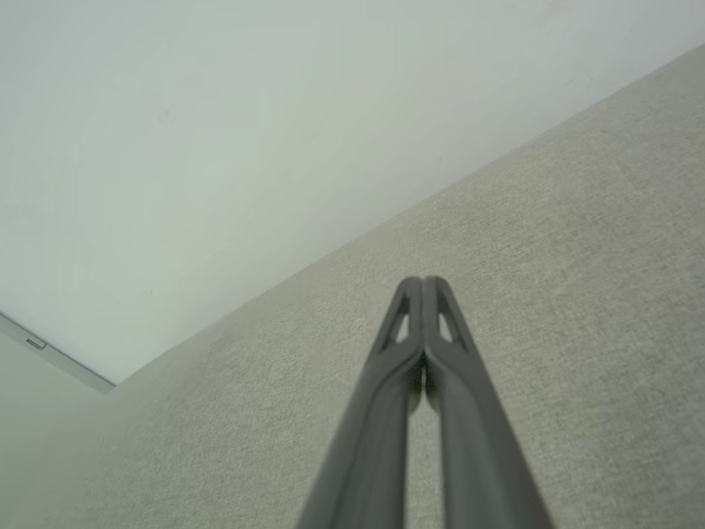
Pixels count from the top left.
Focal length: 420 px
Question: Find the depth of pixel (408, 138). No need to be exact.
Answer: Measured from the camera, pixel (408, 138) is 60 centimetres away.

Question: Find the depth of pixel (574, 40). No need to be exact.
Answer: Measured from the camera, pixel (574, 40) is 50 centimetres away.

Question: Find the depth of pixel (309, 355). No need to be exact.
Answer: Measured from the camera, pixel (309, 355) is 35 centimetres away.

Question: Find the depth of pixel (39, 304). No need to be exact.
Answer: Measured from the camera, pixel (39, 304) is 97 centimetres away.

